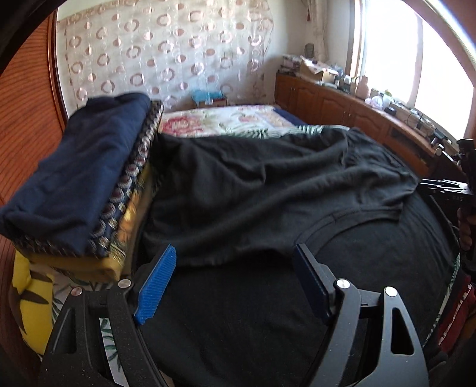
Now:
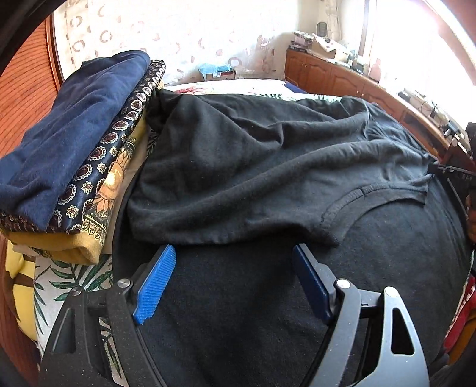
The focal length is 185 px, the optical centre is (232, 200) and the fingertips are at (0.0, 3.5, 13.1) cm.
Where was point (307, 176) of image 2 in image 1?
[284, 209]
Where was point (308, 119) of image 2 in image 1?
[289, 155]
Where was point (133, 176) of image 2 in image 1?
[144, 212]
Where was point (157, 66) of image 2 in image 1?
[156, 108]
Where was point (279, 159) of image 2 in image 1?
[262, 195]
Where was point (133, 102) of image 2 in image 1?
[139, 147]
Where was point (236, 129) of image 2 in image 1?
[226, 173]
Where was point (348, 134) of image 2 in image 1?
[325, 165]
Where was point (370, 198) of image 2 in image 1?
[341, 222]
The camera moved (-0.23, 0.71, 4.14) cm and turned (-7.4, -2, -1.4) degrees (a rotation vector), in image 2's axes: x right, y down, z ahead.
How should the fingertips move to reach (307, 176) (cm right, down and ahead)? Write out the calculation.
In image 1: (284, 209)
Lens distortion: too large to triangulate
Depth by eye ≈ 15.3 cm
Right of the camera ≈ 6.6 cm
Down from the camera ≈ -2.1 cm
From the fingertips = (right, down, depth) - fingertips = (6.6, -2.1, 15.3) - (0.0, 3.5, 13.1) = (6.6, -5.6, 2.2) cm
Between the fingers? no
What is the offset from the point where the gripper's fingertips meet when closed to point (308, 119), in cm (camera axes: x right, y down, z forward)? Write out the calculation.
In image 1: (289, 155)
Lens distortion: too large to triangulate
Depth by eye ≈ 21.7 cm
Right of the camera ≈ 10.3 cm
Down from the camera ≈ -10.9 cm
From the fingertips = (right, down, depth) - fingertips = (10.3, -10.9, 21.7) - (0.0, 3.5, 13.1) = (10.3, -14.4, 8.6) cm
Between the fingers? no
